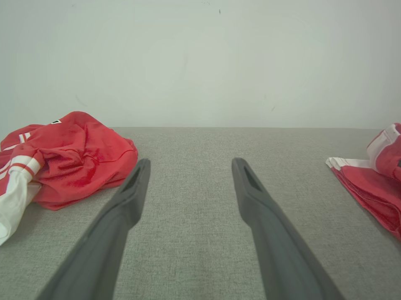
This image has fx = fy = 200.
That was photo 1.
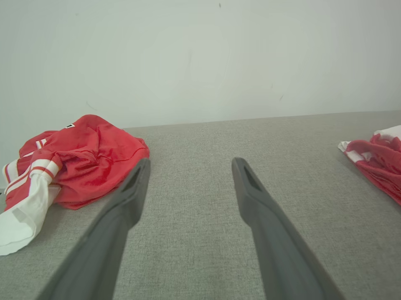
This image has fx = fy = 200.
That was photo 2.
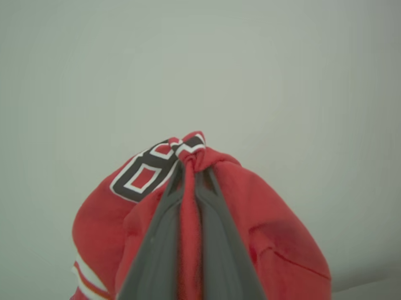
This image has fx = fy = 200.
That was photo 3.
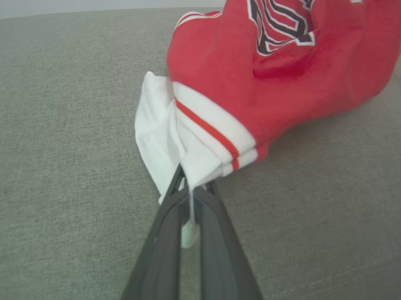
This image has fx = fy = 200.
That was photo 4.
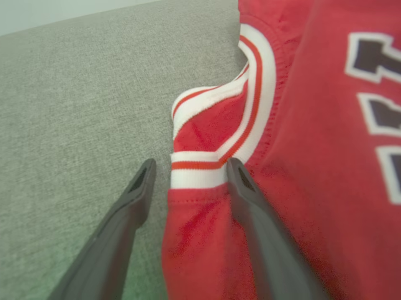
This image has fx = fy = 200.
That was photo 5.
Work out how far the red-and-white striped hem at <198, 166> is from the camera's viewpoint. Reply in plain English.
Measured from the camera, the red-and-white striped hem at <198, 166> is 10.2 cm away.
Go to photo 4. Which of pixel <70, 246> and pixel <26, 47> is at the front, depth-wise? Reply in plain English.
Looking at pixel <70, 246> and pixel <26, 47>, what sits nearer the lens is pixel <70, 246>.
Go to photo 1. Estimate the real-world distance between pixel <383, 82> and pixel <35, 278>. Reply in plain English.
From pixel <383, 82> to pixel <35, 278> it is 90.2 cm.
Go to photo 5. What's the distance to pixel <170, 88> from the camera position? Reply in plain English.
In camera coordinates, pixel <170, 88> has a depth of 13.6 cm.
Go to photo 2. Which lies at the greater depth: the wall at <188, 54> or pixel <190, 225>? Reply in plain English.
Ranking the wall at <188, 54> and pixel <190, 225> by depth, the farther comes out as the wall at <188, 54>.
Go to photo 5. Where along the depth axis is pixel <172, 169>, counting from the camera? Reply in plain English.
The range from the camera to pixel <172, 169> is 10.2 cm.
